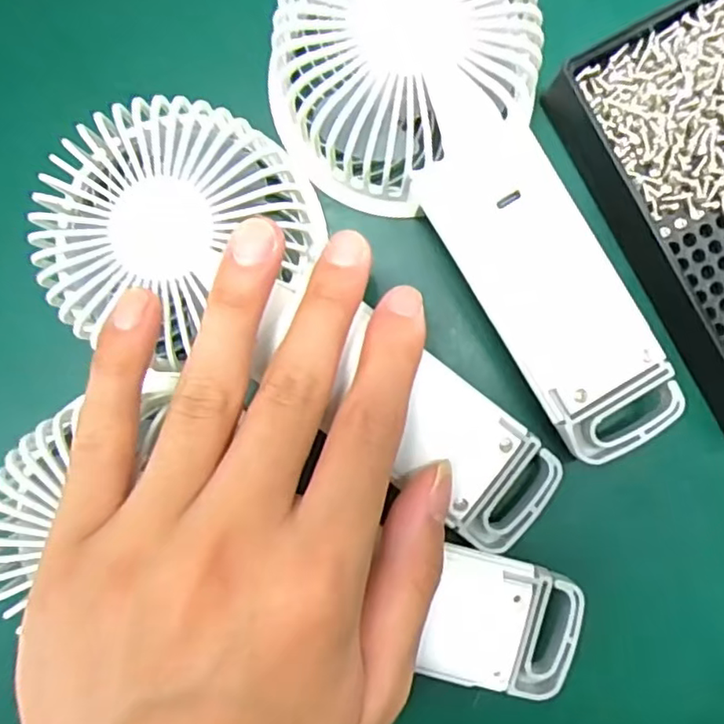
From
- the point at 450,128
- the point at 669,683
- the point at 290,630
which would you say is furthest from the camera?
the point at 669,683

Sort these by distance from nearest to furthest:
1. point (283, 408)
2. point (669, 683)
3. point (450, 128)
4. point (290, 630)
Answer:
point (290, 630) < point (283, 408) < point (450, 128) < point (669, 683)

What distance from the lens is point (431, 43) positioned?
17.4 cm

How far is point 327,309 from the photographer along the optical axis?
0.169 meters

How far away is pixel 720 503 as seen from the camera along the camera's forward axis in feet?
0.685

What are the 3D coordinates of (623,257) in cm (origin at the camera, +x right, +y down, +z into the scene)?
(9.2, -3.6, 21.3)

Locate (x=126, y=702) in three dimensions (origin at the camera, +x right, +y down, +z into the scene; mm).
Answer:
(-52, 75, 134)

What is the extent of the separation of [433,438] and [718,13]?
0.165m

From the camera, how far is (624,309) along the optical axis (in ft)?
0.613

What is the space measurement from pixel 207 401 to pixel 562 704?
15.8 centimetres

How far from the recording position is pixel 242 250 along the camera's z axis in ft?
0.531

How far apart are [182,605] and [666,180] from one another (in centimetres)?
18.9

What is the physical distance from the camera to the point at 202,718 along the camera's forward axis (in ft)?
0.437

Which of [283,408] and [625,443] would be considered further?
[625,443]

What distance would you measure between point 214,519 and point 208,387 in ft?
0.112

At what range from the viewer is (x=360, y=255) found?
177mm

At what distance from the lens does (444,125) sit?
6.99 inches

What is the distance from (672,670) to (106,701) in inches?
7.11

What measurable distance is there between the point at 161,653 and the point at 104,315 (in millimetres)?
87

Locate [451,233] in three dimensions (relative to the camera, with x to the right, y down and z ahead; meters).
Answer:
(0.028, -0.040, 0.191)

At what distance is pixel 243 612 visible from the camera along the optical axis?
0.440 feet

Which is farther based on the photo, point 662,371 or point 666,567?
point 666,567
